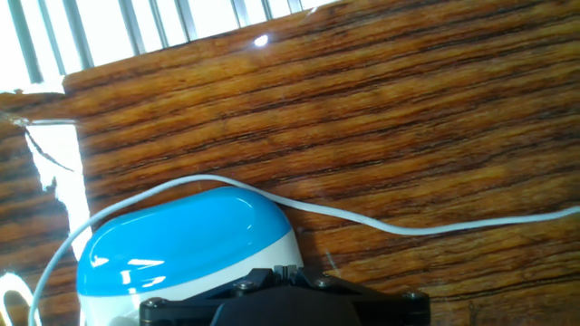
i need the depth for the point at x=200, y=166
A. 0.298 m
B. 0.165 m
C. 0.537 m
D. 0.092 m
A.
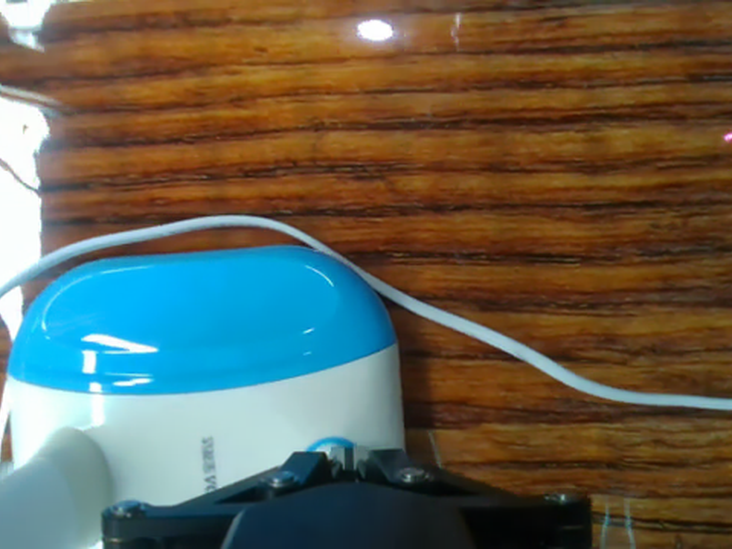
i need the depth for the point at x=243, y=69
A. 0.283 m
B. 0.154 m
A.
